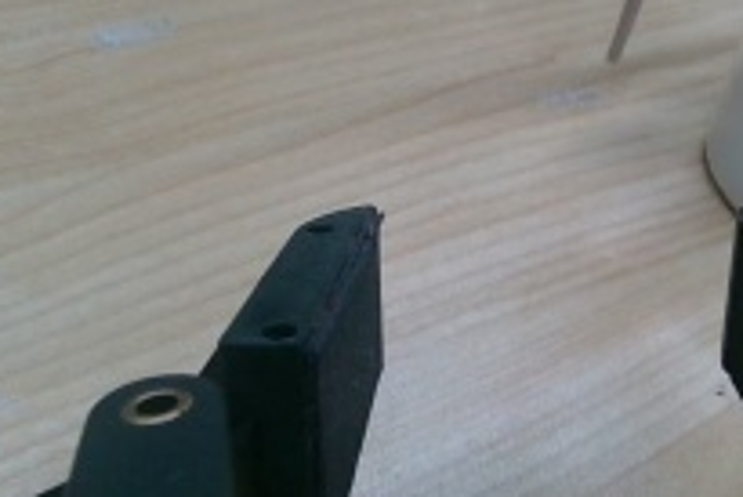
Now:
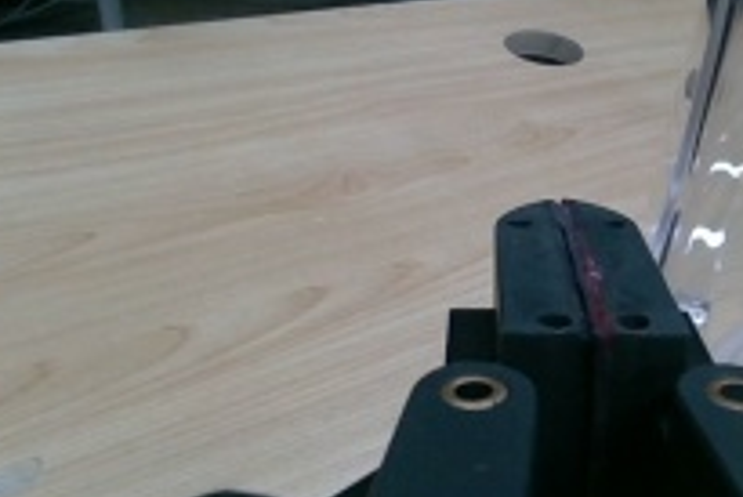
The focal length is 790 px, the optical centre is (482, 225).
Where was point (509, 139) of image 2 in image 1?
out of view
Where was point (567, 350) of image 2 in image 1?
on the gripper
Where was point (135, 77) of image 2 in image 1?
out of view
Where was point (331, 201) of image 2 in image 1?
out of view
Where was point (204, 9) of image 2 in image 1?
out of view
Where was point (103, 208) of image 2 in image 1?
out of view
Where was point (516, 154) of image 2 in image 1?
out of view
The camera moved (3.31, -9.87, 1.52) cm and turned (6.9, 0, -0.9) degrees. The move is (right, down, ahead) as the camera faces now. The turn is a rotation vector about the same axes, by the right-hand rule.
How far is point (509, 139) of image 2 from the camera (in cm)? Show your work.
Match in image 1: out of view, so can't triangulate
Estimated depth ~ 39.0 cm
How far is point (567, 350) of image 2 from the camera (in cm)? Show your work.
Match in image 1: it moves with the camera, so can't triangulate
Estimated depth ~ 8.2 cm
